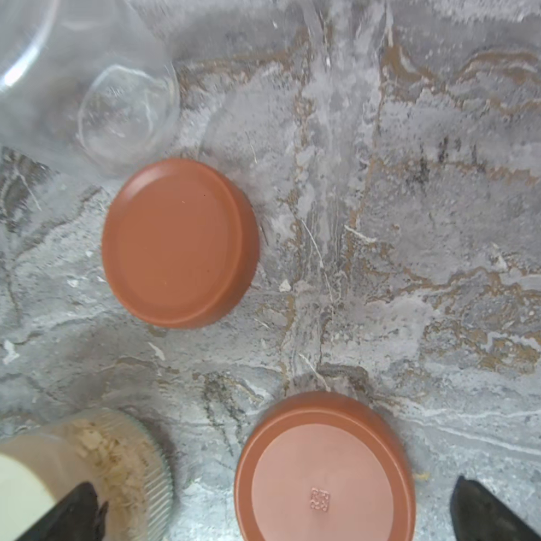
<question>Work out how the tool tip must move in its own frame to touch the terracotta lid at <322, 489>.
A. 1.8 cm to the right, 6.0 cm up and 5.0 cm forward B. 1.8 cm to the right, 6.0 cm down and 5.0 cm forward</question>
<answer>B</answer>
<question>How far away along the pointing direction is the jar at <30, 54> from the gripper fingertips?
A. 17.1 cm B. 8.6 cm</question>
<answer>B</answer>
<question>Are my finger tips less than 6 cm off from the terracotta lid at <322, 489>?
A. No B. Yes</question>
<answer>A</answer>
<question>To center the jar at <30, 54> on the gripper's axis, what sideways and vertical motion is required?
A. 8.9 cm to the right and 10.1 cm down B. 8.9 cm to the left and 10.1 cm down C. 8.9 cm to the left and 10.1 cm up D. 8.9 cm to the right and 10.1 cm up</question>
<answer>C</answer>
